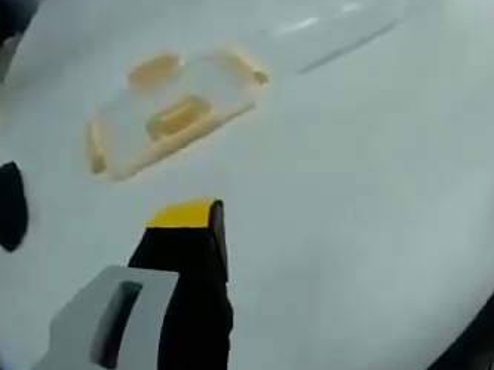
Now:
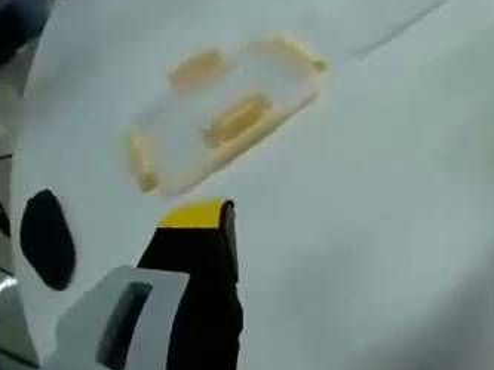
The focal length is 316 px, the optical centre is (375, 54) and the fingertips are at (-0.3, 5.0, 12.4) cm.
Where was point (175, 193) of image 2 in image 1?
[120, 177]
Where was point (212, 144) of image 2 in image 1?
[154, 138]
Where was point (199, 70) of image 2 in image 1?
[154, 71]
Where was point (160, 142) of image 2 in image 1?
[113, 132]
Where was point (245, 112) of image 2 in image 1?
[183, 111]
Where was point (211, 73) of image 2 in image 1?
[164, 75]
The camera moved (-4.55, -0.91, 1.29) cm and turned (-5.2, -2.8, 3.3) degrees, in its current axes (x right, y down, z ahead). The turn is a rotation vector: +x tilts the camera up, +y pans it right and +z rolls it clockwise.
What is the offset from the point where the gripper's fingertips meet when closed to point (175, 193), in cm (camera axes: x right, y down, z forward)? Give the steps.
Same point in image 1: (120, 177)
Lens distortion: too large to triangulate
Depth ≈ 18.7 cm
Right of the camera ≈ -15.2 cm
Down from the camera ≈ 10.5 cm
Offset = (right, down, depth) − fingertips = (-15.2, 10.5, 18.7) − (-0.3, 5.0, 12.4) = (-14.9, 5.5, 6.3) cm
Is that point where the fingertips would close? no
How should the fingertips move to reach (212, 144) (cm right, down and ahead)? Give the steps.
Same point in image 1: (154, 138)
Lens distortion: too large to triangulate
Depth ≈ 20.1 cm
Right of the camera ≈ -11.9 cm
Down from the camera ≈ 6.5 cm
Offset = (right, down, depth) − fingertips = (-11.9, 6.5, 20.1) − (-0.3, 5.0, 12.4) = (-11.6, 1.5, 7.7) cm
Is that point where the fingertips would close? no
